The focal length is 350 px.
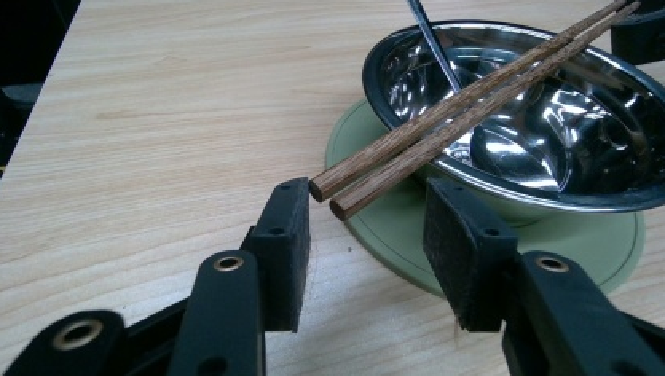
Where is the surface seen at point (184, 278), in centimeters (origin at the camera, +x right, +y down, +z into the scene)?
(-6.0, 3.6, 13.8)

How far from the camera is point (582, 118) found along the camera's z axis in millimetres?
172

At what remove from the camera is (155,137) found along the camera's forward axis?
190mm

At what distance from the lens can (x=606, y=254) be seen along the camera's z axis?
0.15 meters

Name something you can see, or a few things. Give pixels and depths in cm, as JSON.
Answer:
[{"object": "spoon", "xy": [432, 40], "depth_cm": 18.1}]

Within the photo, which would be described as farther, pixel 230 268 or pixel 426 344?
pixel 426 344

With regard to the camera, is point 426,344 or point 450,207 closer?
point 450,207

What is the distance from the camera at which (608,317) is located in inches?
2.10

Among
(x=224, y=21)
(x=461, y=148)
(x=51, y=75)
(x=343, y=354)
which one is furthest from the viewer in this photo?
(x=224, y=21)

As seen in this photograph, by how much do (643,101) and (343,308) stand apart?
0.16 metres

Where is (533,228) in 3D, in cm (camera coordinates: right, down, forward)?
(9.2, 1.9, 15.7)

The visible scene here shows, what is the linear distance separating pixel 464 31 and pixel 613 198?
120 millimetres

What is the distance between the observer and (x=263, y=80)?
0.763ft

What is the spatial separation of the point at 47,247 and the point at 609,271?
0.782 ft

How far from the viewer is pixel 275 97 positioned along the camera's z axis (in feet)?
0.72

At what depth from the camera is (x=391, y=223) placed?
0.513ft

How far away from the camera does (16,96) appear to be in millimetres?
1117

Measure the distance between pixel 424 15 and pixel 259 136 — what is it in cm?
11.1
